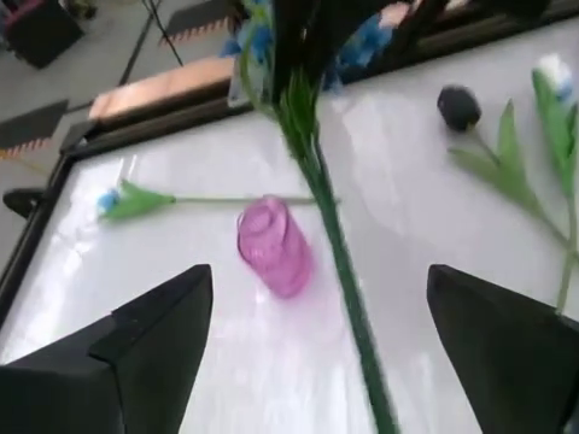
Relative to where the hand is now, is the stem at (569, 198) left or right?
Easy: right.
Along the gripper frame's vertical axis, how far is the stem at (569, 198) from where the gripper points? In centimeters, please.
It's 3.1 centimeters down in the gripper's frame.
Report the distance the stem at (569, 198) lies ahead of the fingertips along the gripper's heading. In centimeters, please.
Looks like 19.4 centimeters.
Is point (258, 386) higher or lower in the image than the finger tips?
In the image, point (258, 386) appears lower than the finger tips.
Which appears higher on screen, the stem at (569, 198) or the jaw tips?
The stem at (569, 198) is higher in the photo.
